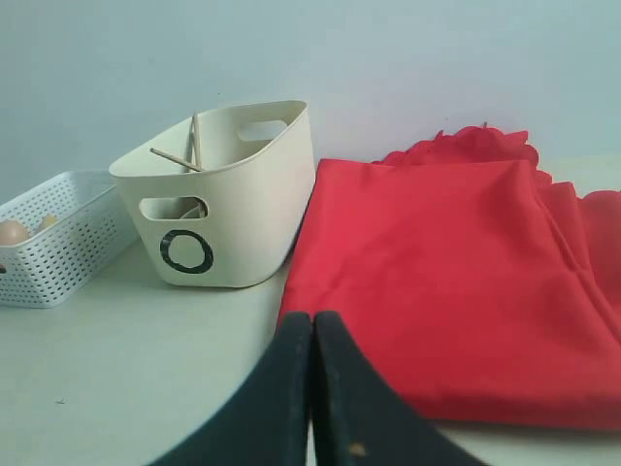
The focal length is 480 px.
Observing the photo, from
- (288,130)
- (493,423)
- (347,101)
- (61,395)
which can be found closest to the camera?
(493,423)

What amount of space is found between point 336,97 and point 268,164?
22.7 centimetres

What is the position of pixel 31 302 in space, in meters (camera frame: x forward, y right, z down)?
(0.574, -0.330, 0.105)

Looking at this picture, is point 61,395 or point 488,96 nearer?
point 61,395

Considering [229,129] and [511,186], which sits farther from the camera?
[229,129]

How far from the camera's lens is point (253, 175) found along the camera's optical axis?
0.479m

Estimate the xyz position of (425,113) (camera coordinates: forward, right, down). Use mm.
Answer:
(671, 163, -141)

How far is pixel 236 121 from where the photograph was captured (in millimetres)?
708

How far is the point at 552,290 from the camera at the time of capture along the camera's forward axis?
1.335 ft

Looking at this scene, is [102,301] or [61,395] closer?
[61,395]

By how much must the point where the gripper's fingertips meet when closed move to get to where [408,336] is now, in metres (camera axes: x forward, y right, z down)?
(0.274, 0.083, 0.069)

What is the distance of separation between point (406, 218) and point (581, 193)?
0.214 metres

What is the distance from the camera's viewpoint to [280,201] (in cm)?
53.3

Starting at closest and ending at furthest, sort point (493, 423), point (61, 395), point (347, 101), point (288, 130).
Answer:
point (493, 423) < point (61, 395) < point (288, 130) < point (347, 101)

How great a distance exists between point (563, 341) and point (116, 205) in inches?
21.68

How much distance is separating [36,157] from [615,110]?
0.863 meters

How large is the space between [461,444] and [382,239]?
9.98 inches

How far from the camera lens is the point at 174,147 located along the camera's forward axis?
64.3cm

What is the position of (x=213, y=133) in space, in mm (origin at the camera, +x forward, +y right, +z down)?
(701, -139, -117)

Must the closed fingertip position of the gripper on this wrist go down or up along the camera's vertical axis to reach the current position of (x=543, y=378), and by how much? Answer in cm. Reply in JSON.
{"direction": "down", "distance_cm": 8.0}

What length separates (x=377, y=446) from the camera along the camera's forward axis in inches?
2.54

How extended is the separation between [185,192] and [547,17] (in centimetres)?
48.3

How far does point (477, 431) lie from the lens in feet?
1.085

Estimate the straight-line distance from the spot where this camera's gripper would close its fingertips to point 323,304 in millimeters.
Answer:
333

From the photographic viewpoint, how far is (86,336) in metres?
0.510

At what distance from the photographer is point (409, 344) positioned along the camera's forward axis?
15.20 inches

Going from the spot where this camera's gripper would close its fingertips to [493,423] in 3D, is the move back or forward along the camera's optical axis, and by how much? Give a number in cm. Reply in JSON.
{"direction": "forward", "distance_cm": 21.4}
